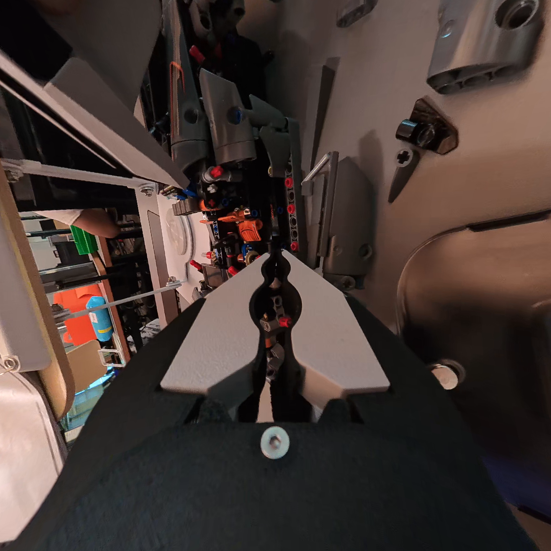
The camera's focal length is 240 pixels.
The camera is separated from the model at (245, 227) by 16.7 centimeters.
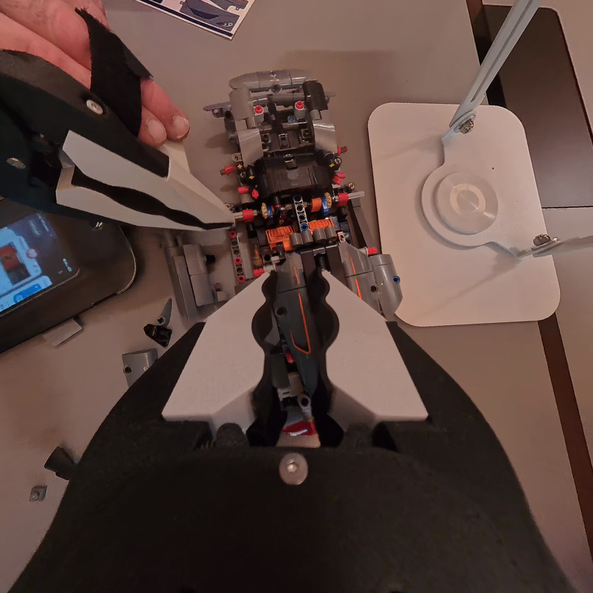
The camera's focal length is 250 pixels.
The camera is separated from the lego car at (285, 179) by 18.6 centimeters.
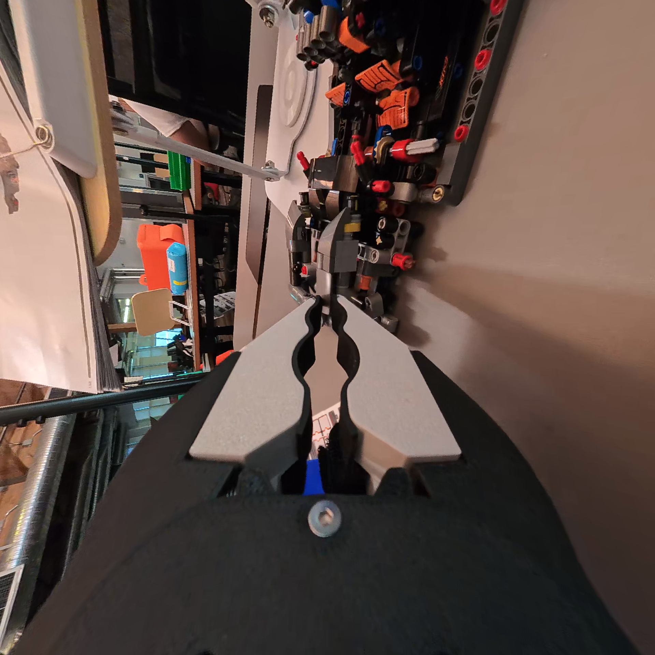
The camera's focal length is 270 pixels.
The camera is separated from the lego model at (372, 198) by 14.0 centimeters.
